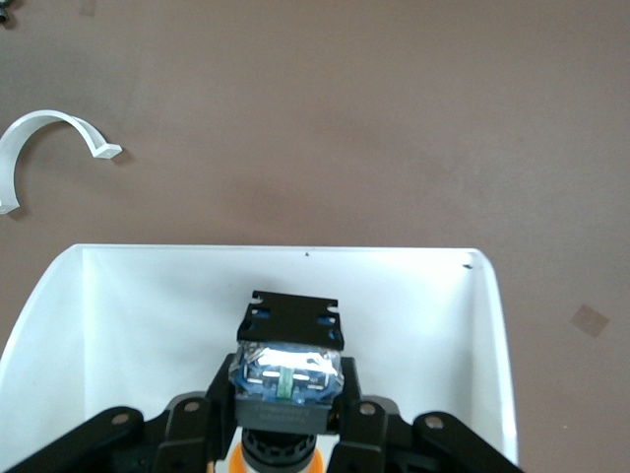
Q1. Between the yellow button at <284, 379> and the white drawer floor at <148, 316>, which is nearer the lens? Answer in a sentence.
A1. Out of the white drawer floor at <148, 316> and the yellow button at <284, 379>, closest to the camera is the yellow button.

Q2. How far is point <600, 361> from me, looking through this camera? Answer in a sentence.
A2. Judging by eye, point <600, 361> is 15.4 inches from the camera.

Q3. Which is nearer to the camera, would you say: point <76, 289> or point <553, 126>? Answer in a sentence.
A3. Measured from the camera, the closer of point <76, 289> and point <553, 126> is point <76, 289>.

